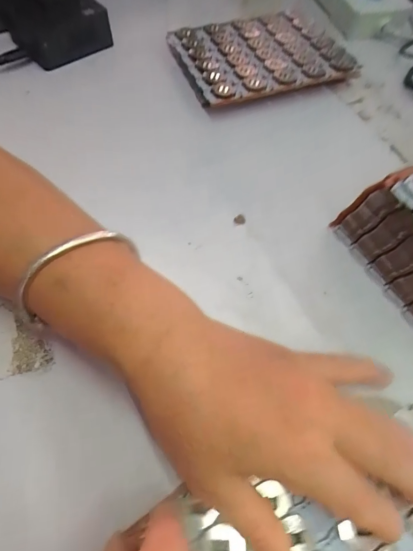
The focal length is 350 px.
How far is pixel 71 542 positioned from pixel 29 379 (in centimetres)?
8.5

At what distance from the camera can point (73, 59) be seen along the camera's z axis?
0.339m

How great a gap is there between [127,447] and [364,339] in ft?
0.510

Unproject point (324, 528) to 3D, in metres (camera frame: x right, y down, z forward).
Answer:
(0.059, 0.126, 0.175)

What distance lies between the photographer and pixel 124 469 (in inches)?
7.34

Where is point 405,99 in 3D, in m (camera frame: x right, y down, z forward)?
(0.188, -0.166, 0.332)

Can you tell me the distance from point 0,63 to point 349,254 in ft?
1.118

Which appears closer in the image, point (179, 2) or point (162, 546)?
point (162, 546)

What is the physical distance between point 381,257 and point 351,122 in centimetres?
15.2

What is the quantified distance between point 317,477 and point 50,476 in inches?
5.33

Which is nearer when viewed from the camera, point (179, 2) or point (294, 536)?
point (294, 536)

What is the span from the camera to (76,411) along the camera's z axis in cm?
19.4

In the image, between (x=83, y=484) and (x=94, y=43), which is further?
(x=94, y=43)

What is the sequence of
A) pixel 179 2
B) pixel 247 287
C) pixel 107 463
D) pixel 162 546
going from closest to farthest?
pixel 162 546, pixel 107 463, pixel 247 287, pixel 179 2

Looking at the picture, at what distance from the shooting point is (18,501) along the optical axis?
7.02 inches

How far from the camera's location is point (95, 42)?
12.87 inches

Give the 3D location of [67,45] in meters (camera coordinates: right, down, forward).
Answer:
(-0.124, -0.205, 0.313)

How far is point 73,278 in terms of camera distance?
16.8cm

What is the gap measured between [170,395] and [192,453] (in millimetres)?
26

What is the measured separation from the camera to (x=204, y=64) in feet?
1.019

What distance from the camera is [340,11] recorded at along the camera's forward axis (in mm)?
364

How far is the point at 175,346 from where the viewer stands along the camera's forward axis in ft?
0.515

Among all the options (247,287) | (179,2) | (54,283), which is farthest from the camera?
(179,2)
